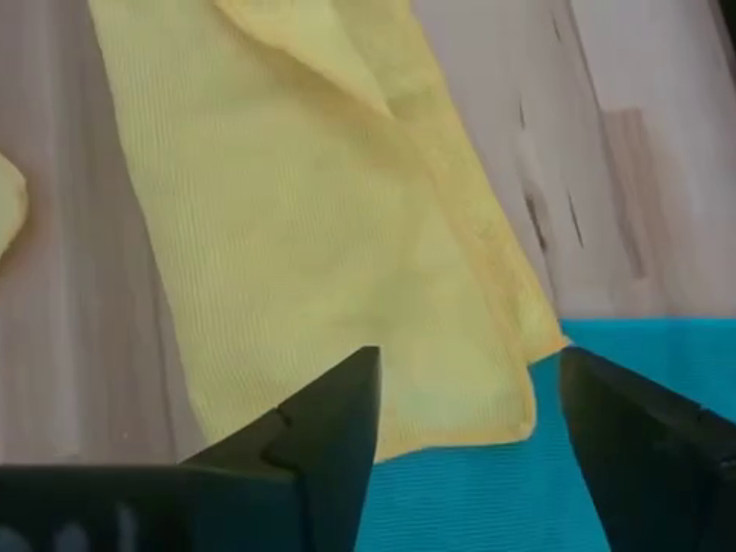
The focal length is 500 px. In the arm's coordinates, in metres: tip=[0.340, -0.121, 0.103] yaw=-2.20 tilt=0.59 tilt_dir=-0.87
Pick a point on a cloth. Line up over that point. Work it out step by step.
Cloth: pixel (335, 244)
Going straight down, the gripper lands at: (404, 376)
Gap right in the image ≈ -0.033 m
Gap up in the image ≈ 0.059 m
Image right, in the arm's axes = (cos(yaw), sin(yaw)) = (cos(-2.20), sin(-2.20)) = (-0.589, -0.808)
Image up, in the arm's axes = (-sin(yaw), cos(yaw)) = (0.808, -0.589)
Move = gap right * image right + gap up * image up = -0.033 * (-0.589, -0.808) + 0.059 * (0.808, -0.589) = (0.067, -0.008) m
Target = tip + move = (0.340, -0.121) + (0.067, -0.008) = (0.407, -0.129) m
Length of the move = sqrt(0.067^2 + (-0.008)^2) = 0.067 m
Already lined up (within 0.02 m)? 0.067 >= 0.02, so no
